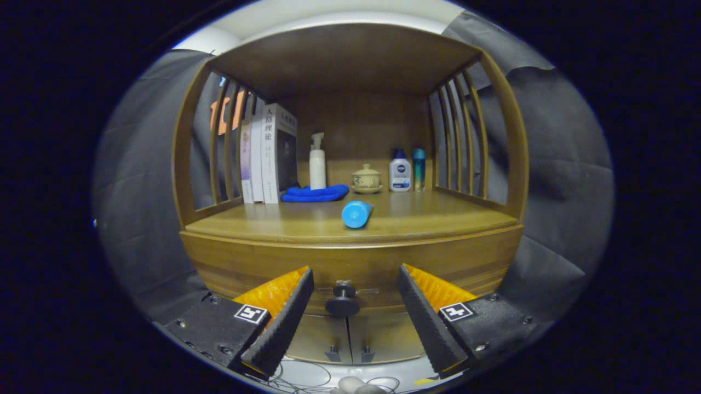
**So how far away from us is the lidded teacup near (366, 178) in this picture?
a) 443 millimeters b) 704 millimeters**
a

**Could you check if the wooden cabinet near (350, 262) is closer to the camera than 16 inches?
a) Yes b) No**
a

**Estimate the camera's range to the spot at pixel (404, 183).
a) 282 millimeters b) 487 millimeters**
b

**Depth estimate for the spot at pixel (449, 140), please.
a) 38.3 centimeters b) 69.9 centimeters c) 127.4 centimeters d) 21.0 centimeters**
a

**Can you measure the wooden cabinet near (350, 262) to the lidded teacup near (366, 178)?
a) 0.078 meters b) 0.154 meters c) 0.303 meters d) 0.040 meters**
c

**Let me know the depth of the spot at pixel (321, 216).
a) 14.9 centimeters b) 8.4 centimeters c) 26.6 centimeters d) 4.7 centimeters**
c

